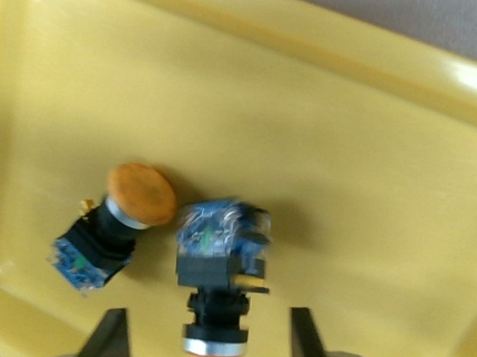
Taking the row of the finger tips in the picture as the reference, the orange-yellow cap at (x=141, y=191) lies above it.
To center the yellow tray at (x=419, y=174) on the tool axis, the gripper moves 9.5 cm right and 5.4 cm up.
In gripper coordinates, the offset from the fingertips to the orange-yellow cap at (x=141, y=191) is 3.7 cm left, 4.2 cm up and 6.2 cm forward.
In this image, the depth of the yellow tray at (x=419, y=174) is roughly 19.7 cm.
